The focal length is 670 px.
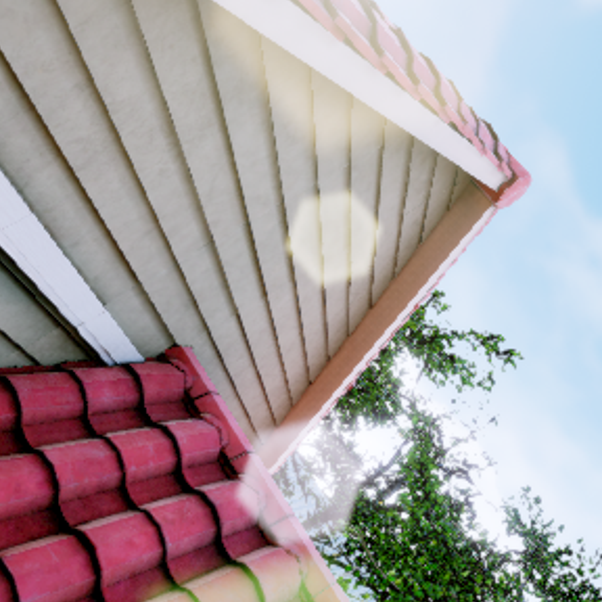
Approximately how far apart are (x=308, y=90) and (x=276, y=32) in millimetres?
829

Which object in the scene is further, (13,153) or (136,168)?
(136,168)

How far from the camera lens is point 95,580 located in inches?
129

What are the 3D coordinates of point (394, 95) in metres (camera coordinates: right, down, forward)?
(0.48, -1.05, 3.49)

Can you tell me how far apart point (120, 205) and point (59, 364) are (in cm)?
131

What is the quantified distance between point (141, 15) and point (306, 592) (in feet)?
10.7

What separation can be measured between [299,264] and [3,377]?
7.02 ft

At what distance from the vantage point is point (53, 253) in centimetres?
331

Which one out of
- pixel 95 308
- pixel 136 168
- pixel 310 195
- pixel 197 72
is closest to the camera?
pixel 197 72

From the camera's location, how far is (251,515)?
418 centimetres

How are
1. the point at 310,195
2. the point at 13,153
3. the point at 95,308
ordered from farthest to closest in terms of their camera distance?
the point at 310,195, the point at 95,308, the point at 13,153

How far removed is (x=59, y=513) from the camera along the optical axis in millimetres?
3467

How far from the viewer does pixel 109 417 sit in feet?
13.5

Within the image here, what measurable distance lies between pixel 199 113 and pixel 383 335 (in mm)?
3661

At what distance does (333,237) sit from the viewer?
4906mm

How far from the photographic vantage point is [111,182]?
325 centimetres

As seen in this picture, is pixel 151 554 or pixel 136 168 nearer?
pixel 136 168

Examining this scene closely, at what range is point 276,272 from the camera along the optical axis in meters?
4.85

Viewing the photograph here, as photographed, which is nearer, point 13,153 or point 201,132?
point 13,153

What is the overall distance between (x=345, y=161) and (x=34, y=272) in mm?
1973

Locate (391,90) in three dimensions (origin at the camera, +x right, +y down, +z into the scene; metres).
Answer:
(0.46, -1.06, 3.45)

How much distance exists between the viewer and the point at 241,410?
6.67 meters

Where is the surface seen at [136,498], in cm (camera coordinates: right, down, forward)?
(-94, 114, 380)
